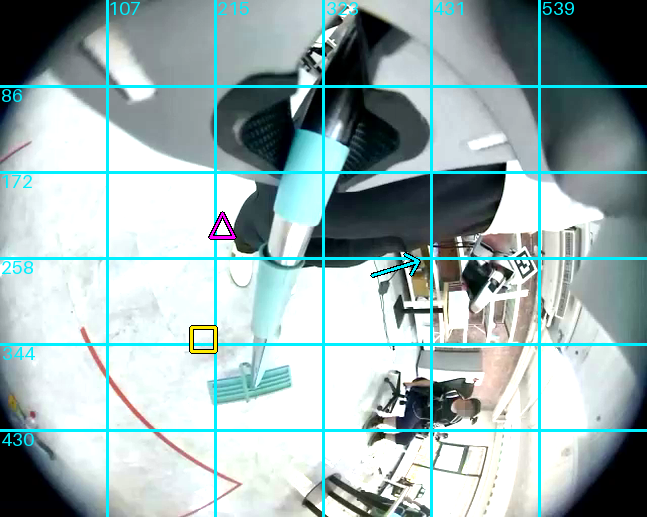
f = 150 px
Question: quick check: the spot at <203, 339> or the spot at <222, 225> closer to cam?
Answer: The spot at <203, 339>.

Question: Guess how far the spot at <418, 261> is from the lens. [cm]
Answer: About 227.6 centimeters.

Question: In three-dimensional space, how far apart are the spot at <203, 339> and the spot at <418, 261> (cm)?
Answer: About 280.3 centimeters.

